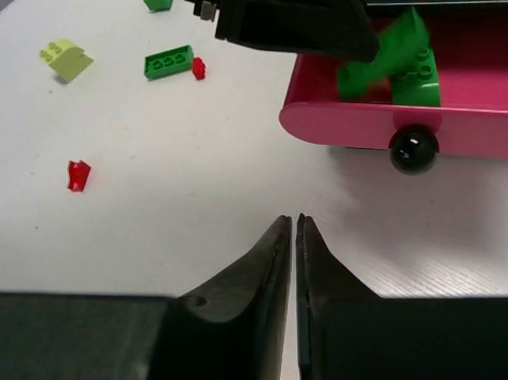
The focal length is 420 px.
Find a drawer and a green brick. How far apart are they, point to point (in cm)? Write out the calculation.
Drawer: pixel (482, 132), depth ≈ 24.4 cm
Green brick: pixel (168, 62), depth ≈ 53.8 cm
Difference in the image plane ≈ 31.2 cm
Depth difference = 53.8 - 24.4 = 29.4 cm
Straight-line distance = √(difference in the image plane² + depth difference²) = √(31.2² + 29.4²) = 42.9 cm
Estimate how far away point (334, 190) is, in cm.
42.0
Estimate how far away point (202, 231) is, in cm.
43.0
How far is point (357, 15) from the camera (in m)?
0.21
